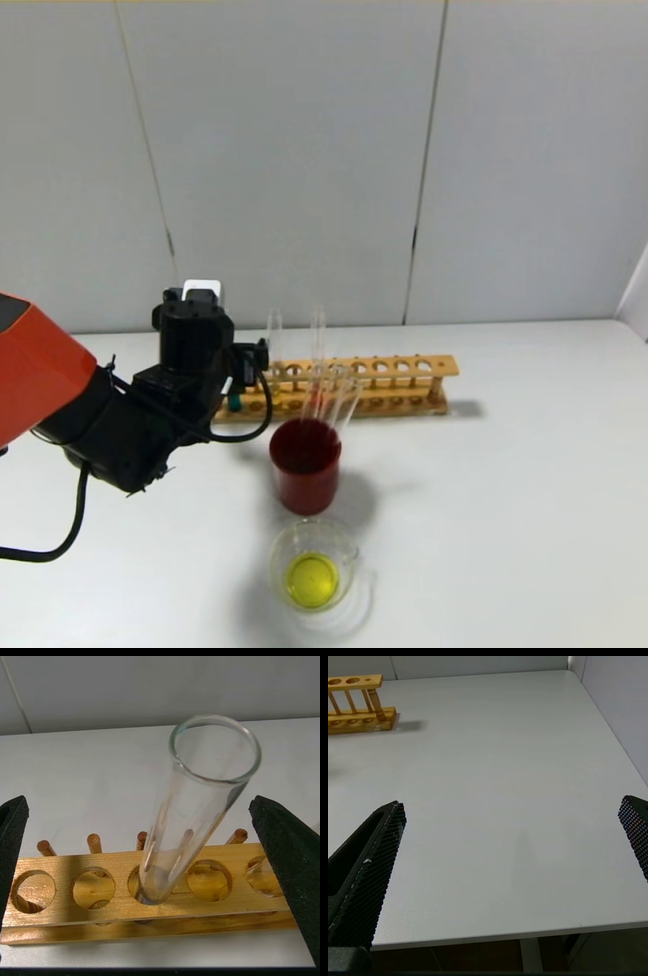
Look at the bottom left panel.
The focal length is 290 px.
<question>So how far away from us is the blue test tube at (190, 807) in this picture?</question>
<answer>In this image, the depth of the blue test tube at (190, 807) is roughly 2.7 inches.</answer>
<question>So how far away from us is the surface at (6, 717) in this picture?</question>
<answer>In this image, the depth of the surface at (6, 717) is roughly 11.5 inches.</answer>
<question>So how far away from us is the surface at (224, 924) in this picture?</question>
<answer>In this image, the depth of the surface at (224, 924) is roughly 8.4 inches.</answer>
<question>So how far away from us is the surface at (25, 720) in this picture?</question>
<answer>In this image, the depth of the surface at (25, 720) is roughly 11.9 inches.</answer>
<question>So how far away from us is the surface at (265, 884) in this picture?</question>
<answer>In this image, the depth of the surface at (265, 884) is roughly 6.0 inches.</answer>
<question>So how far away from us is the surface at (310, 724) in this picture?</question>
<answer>In this image, the depth of the surface at (310, 724) is roughly 13.5 inches.</answer>
